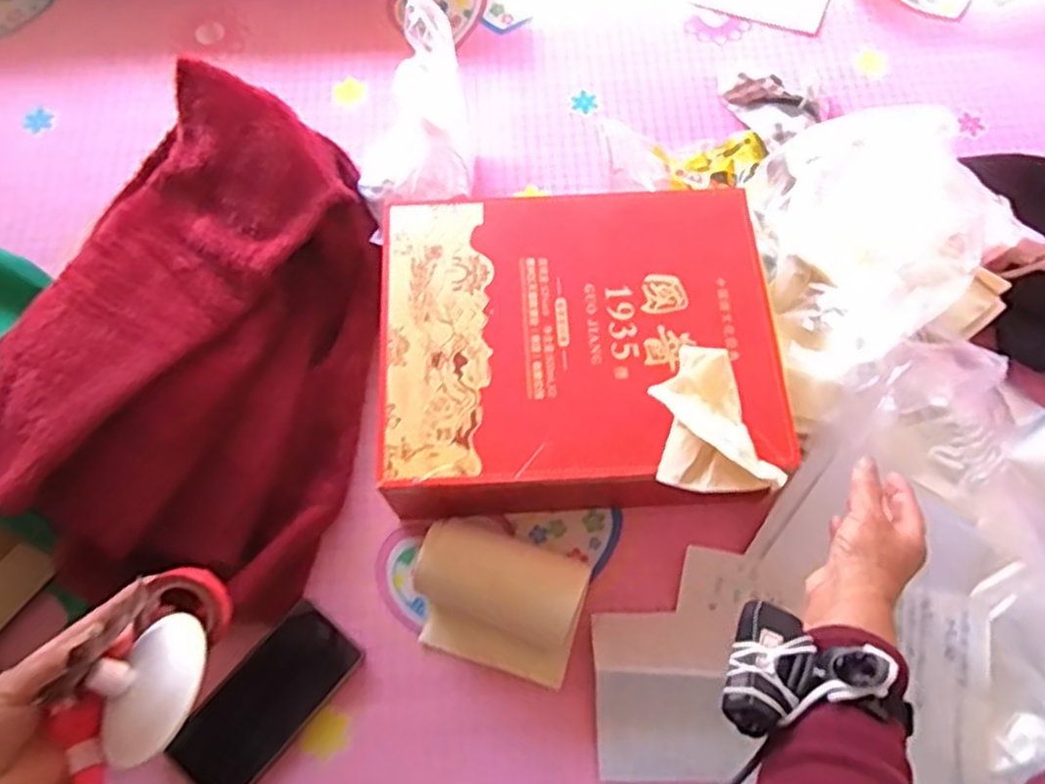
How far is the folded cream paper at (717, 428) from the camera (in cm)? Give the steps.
Edge pixels: (717, 348), (717, 493)
Real size ≈ 11.7 cm
Apparent size = 493 - 348 = 145 px
Focal length ≈ 760 px
Depth = focal length · real size / apparent size = 760 · 11.7 / 145 = 61.3 cm
